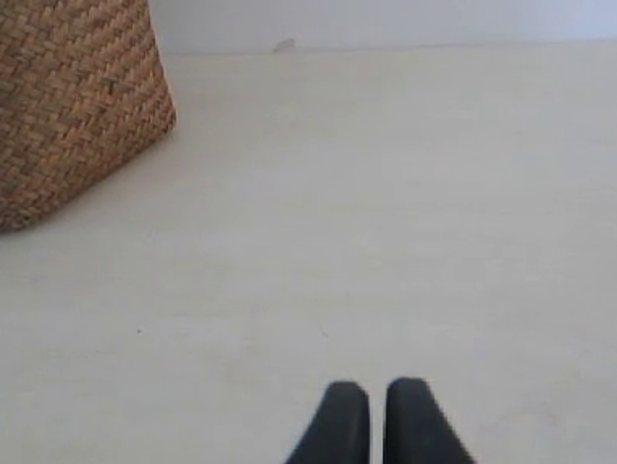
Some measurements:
Query: How far off is the spot at (591, 181) from whoever took this picture?
1) 478 mm
2) 937 mm
3) 1838 mm
4) 243 mm
Result: 1
Query: Taking the spot at (138, 228) as the reference, how far behind it is the spot at (507, 37) in depth?
1) 143 mm
2) 74 mm
3) 543 mm
4) 279 mm
Result: 1
Query: Order the spot at (325, 21) and the spot at (120, 34) by distance to the camera: which is closest?
1) the spot at (325, 21)
2) the spot at (120, 34)
Result: 2
Query: Next, the distance between the spot at (491, 78) and the spot at (138, 228).
1) 2697 mm
2) 1294 mm
3) 621 mm
4) 298 mm
Result: 4
